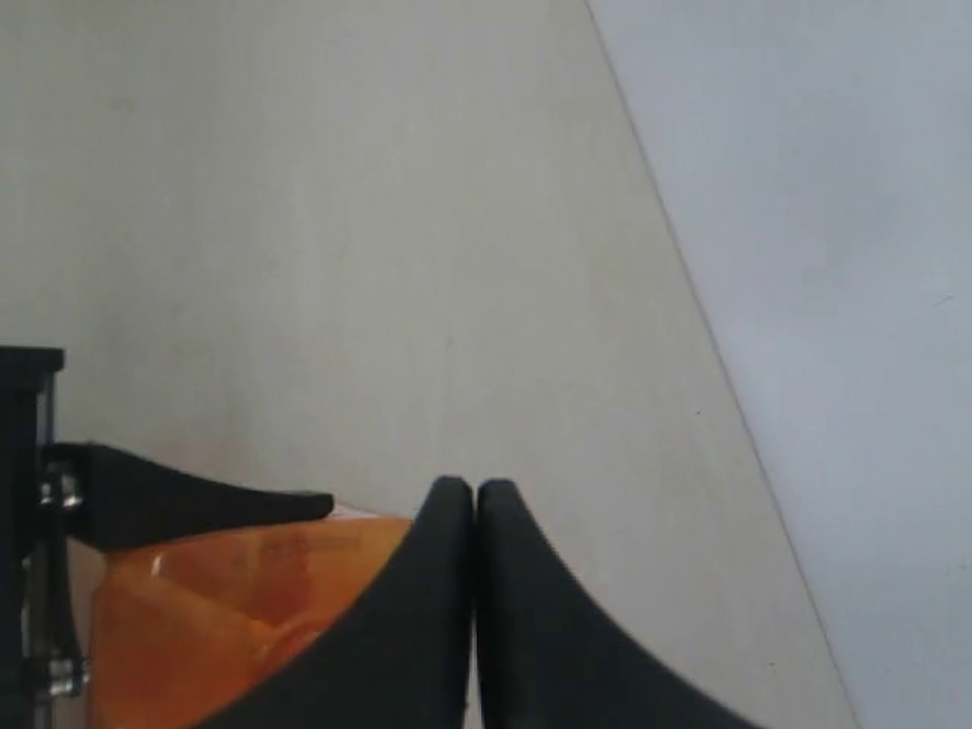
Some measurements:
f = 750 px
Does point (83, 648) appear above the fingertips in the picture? no
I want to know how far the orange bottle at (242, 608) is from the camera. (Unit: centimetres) 16.5
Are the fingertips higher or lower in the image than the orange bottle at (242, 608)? higher
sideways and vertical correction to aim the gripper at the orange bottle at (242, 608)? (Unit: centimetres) left: 5.2, down: 4.2
